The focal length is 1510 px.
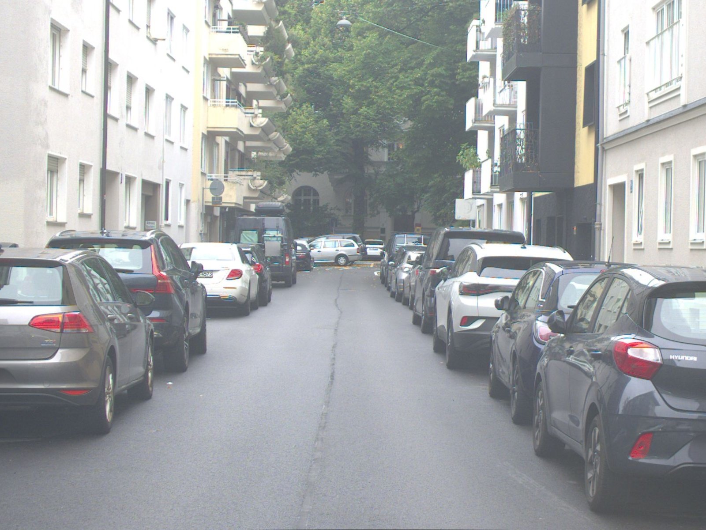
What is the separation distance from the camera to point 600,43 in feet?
116

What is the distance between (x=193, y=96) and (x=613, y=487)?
44.5m

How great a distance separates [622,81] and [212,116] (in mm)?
26601

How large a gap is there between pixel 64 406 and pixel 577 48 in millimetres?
26915

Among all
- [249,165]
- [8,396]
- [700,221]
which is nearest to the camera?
[8,396]

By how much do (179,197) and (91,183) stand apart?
44.7ft

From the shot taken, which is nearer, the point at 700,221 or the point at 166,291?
the point at 166,291

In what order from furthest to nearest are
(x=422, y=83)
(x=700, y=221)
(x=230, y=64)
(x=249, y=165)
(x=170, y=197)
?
(x=249, y=165)
(x=422, y=83)
(x=230, y=64)
(x=170, y=197)
(x=700, y=221)

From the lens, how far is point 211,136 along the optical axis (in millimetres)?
56445

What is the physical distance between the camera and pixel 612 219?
32223 mm

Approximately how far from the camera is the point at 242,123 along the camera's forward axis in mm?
58805

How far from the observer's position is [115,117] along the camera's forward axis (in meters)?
37.7

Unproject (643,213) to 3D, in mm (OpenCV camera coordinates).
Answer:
(5725, -1005, 29783)

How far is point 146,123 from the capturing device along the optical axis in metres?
43.4

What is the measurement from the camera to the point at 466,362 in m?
19.0

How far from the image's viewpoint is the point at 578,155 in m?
36.5

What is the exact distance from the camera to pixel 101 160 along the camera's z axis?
119ft

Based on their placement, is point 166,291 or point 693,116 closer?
point 166,291

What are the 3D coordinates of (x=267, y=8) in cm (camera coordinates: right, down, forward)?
(-382, -1141, 6769)

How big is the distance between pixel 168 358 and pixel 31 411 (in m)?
5.99

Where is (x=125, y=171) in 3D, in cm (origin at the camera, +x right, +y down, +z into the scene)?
(-604, -247, 4030)

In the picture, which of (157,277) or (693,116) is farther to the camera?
(693,116)

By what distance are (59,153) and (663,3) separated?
12.7m
